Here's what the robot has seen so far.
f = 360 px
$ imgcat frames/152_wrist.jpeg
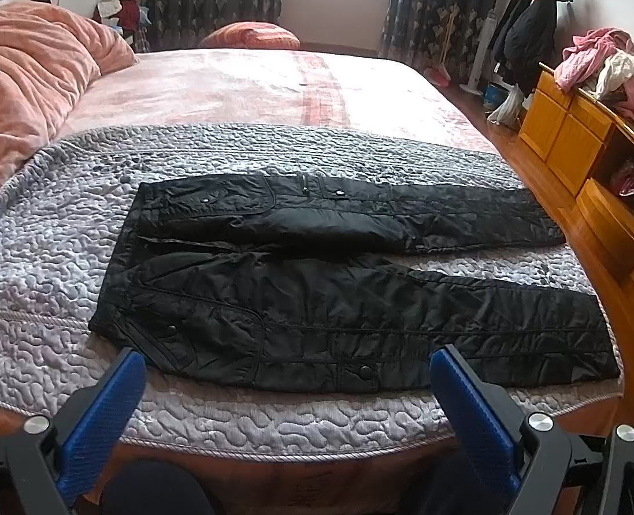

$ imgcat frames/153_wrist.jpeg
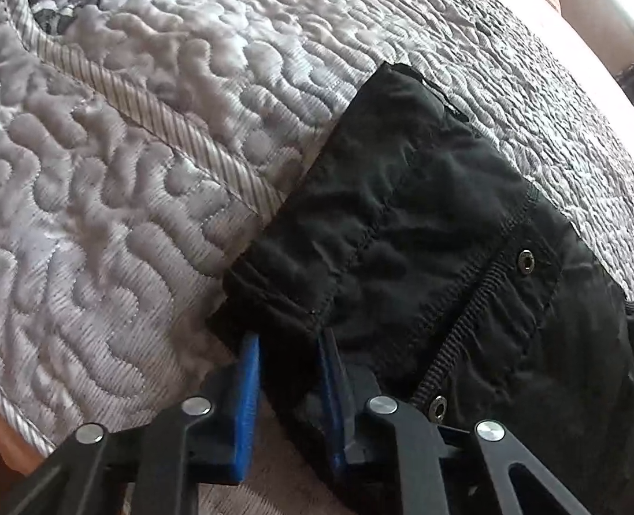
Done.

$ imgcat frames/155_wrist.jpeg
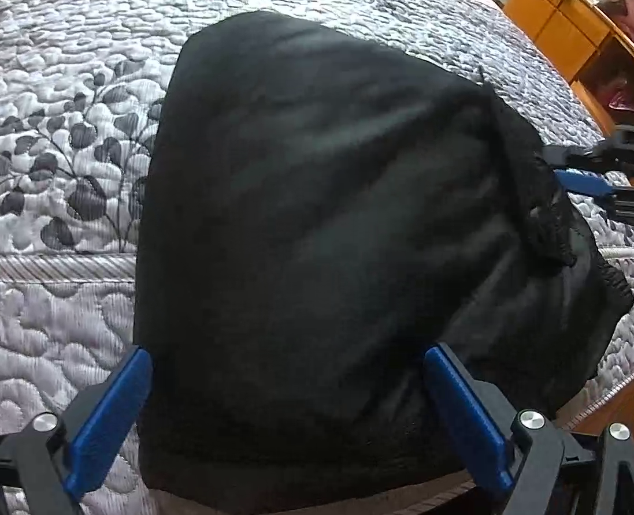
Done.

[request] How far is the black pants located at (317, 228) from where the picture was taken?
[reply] 12.4 centimetres
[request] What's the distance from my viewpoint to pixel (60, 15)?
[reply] 22.5 centimetres
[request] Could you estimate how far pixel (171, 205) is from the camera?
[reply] 12.6 centimetres
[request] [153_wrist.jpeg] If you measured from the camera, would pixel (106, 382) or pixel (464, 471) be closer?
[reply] pixel (464, 471)
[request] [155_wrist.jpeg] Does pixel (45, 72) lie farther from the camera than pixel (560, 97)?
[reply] no
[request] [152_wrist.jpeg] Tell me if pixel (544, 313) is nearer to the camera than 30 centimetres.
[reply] no
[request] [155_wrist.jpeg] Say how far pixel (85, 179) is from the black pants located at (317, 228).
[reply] 15.0 centimetres
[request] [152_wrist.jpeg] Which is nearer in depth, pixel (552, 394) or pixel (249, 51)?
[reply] pixel (552, 394)
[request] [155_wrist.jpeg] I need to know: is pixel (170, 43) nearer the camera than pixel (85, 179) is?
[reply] no
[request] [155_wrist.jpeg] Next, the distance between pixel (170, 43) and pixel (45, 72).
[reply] 11.0 centimetres
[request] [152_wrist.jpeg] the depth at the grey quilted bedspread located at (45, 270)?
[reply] 46.8 centimetres
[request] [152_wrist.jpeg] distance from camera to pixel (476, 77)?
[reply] 301.6 centimetres
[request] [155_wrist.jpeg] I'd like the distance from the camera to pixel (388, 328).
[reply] 11.8 centimetres
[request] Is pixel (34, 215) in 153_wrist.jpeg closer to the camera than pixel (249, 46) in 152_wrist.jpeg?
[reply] yes
